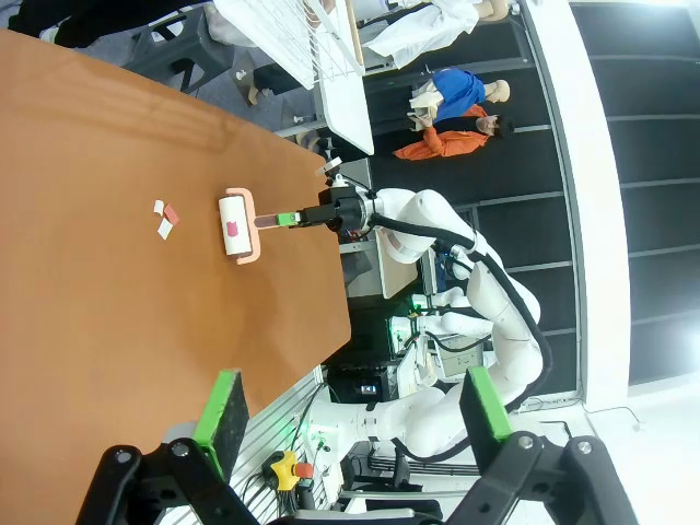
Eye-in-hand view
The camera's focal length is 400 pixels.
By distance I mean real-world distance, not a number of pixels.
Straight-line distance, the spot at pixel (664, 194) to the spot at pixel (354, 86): 3.22 m.
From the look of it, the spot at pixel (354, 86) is 1.64 m from the camera.
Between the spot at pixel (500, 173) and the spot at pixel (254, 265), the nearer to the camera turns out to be the spot at pixel (254, 265).
